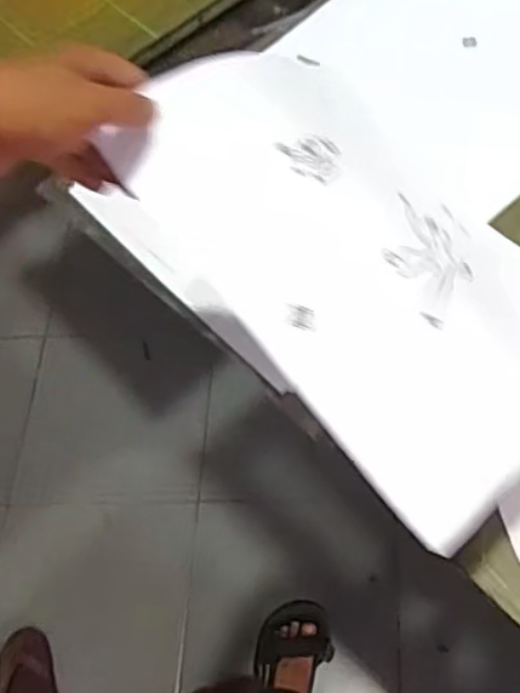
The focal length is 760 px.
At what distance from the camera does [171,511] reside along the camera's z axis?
1575 millimetres

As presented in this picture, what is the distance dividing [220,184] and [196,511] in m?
1.18

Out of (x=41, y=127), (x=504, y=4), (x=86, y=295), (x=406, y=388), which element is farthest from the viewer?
(x=86, y=295)

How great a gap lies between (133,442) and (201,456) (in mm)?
151

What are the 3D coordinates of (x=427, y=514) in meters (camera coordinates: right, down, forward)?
(0.101, 0.101, 0.447)

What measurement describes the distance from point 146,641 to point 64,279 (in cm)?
82.2

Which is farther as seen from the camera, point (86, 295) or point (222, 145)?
point (86, 295)

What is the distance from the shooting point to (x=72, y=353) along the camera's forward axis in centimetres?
174.1

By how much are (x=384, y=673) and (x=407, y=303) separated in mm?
1084

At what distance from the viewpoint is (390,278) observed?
0.48 m

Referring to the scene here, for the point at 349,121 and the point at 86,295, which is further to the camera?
the point at 86,295

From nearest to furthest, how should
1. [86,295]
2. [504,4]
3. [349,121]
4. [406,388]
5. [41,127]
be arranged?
[41,127]
[406,388]
[349,121]
[504,4]
[86,295]

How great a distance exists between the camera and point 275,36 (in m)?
0.83

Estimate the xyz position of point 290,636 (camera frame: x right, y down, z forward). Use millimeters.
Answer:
(57, 503, 1316)

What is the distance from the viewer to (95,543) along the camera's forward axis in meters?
1.57

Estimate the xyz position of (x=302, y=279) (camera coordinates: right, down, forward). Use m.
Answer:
(0.027, -0.040, 0.465)

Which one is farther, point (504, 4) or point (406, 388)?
point (504, 4)

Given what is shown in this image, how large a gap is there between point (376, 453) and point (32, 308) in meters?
1.51

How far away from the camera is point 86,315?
177.2cm

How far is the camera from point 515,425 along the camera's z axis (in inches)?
18.22

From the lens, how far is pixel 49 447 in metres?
1.65

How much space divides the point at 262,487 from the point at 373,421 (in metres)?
1.12

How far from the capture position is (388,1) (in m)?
0.83
